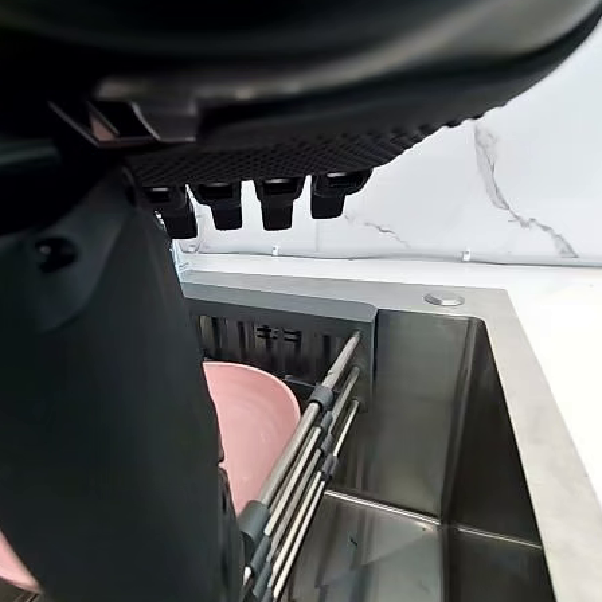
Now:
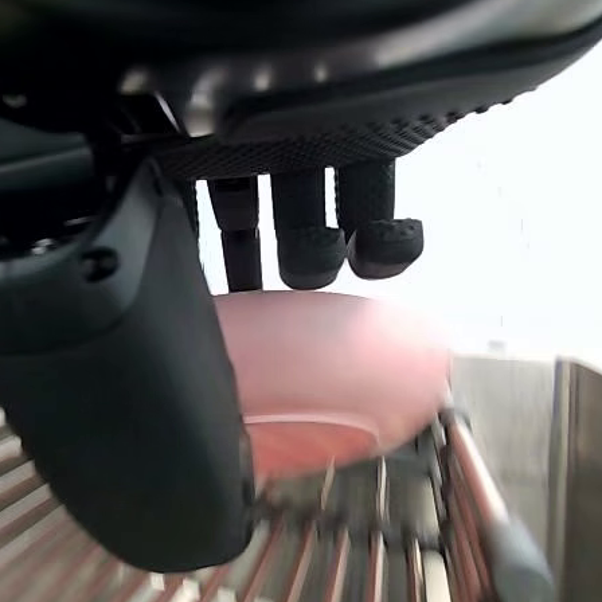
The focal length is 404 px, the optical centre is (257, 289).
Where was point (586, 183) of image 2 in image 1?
[588, 113]
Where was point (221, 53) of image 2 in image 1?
on the gripper
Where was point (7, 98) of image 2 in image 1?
on the gripper
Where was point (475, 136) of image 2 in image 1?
hidden
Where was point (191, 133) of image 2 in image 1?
on the gripper
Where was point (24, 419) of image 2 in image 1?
on the gripper
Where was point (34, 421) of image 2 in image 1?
on the gripper
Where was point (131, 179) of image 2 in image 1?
on the gripper
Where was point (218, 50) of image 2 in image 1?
on the gripper
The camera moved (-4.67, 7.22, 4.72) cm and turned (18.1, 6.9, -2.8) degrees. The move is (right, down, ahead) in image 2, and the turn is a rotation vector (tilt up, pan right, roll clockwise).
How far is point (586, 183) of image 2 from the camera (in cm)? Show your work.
Same point in image 1: (588, 113)
Lens distortion: small
Without the rotation = (588, 113) rotated by (-18.1, -6.9, 2.8) degrees = (498, 271)
Shift in x = 498 − 586 = -88 px
Pixels from centre = 498 − 257 = 241 px
Depth = (focal length × move right − pixels from centre × move ahead) / shift = (404 × (-4.67) − 241 × 4.72) / (-88) = (-1886.68 − 1137.52) / (-88) = -3024.2 / (-88) = 34.4 cm
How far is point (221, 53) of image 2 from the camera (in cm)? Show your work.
Same point in image 1: it moves with the camera, so can't triangulate
Estimated depth ≈ 4.4 cm
